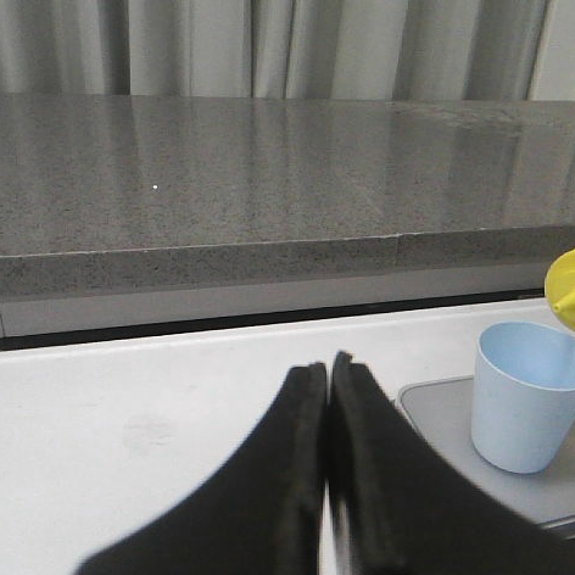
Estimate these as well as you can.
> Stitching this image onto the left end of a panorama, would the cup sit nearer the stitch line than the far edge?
Yes
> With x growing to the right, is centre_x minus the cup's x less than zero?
Yes
